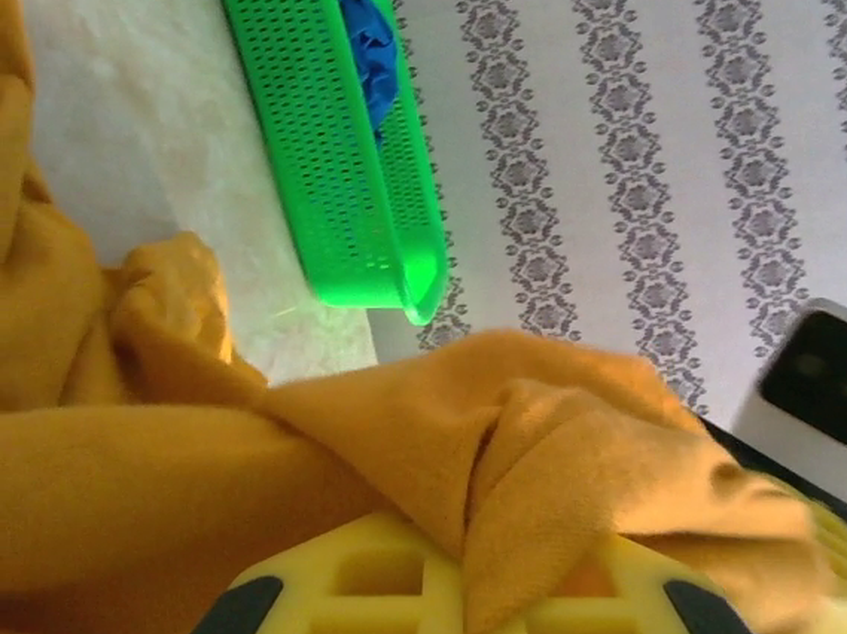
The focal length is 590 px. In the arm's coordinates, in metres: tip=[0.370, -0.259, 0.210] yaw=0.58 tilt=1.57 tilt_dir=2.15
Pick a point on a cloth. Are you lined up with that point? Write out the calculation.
Cloth: pixel (457, 433)
Spot straight below the gripper: (154, 573)
Error right in the picture ≈ -0.022 m (measured in the arm's xy plane; from this camera angle, the point appears right of the landing spot)
Error up in the picture ≈ -0.006 m (measured in the arm's xy plane; from this camera angle, the point appears above the landing spot)
Picture right, in the arm's axes = (cos(yaw), sin(yaw)) = (cos(0.58), sin(0.58)) = (0.836, 0.548)
Picture up, in the arm's axes = (-sin(yaw), cos(yaw)) = (-0.548, 0.836)
Move = error right · picture right + error up · picture up = -0.022 · (0.836, 0.548) + (-0.006) · (-0.548, 0.836) = (-0.015, -0.017) m
Goal = tip + move = (0.370, -0.259) + (-0.015, -0.017) = (0.355, -0.276) m
Length of the move = √((-0.015)² + (-0.017)²) = 0.023 m
Lined up (within 0.02 m)? 0.023 ≥ 0.02, so no
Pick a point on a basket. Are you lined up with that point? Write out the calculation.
Basket: pixel (359, 201)
Spot straight below the gripper: (154, 573)
Error right in the picture ≈ 0.041 m
Error up in the picture ≈ 0.398 m
Picture right, in the arm's axes = (cos(yaw), sin(yaw)) = (cos(0.58), sin(0.58)) = (0.836, 0.548)
Picture up, in the arm's axes = (-sin(yaw), cos(yaw)) = (-0.548, 0.836)
Move = error right · picture right + error up · picture up = 0.041 · (0.836, 0.548) + 0.398 · (-0.548, 0.836) = (-0.184, 0.355) m
Goal = tip + move = (0.370, -0.259) + (-0.184, 0.355) = (0.186, 0.096) m
Length of the move = √((-0.184)² + 0.355²) = 0.400 m
Lined up (within 0.02 m)? 0.400 ≥ 0.02, so no
